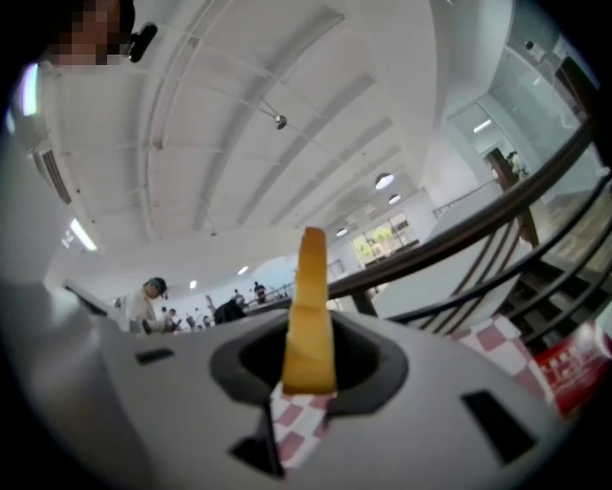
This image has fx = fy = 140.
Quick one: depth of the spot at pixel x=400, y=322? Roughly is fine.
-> 0.4 m
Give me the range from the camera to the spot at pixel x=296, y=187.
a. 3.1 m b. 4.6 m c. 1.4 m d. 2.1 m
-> b
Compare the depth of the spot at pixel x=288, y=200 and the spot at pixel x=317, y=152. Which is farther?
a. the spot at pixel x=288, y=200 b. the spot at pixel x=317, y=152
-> a
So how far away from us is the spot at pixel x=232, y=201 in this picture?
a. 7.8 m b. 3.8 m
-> b
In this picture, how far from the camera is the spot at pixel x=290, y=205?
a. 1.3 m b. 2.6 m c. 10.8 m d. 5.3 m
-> d
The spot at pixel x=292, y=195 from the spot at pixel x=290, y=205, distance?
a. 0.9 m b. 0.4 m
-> b
